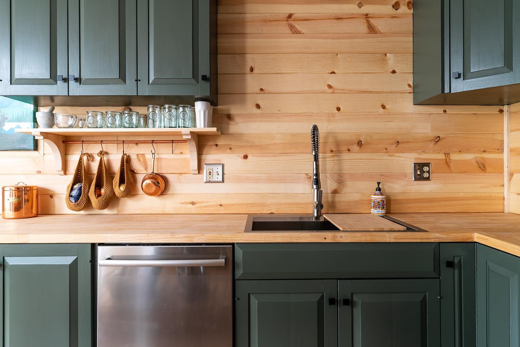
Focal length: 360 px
**Camera distance of the copper hanging rod? Use a full sentence.**
The copper hanging rod appears at a camera distance of 2.13 meters.

**how far between the copper saucepan at pixel x=153, y=181 and the copper hanging rod at pixel x=121, y=141
Use a full sentence.**
The real-world distance between the copper saucepan at pixel x=153, y=181 and the copper hanging rod at pixel x=121, y=141 is approximately 0.31 meters.

**what depth is the soap dispenser at
Use a full sentence.**
The distance from the camera to the soap dispenser comes out to 2.06 meters.

**So how far is the open wood shelf at pixel x=62, y=134 from the soap dispenser at pixel x=378, y=202? Use a full sentence.**
The straight-line distance between the open wood shelf at pixel x=62, y=134 and the soap dispenser at pixel x=378, y=202 is 1.83 meters.

**distance from point x=273, y=211 to the crocheted hanging basket at pixel x=101, y=186? Use a full sentence.**
The estimated distance from the crocheted hanging basket at pixel x=101, y=186 to point x=273, y=211 is 1.01 meters.

**Looking at this photo, what's the depth of the copper saucepan? Use a full sentence.**
The photo places the copper saucepan at a depth of 2.09 meters.

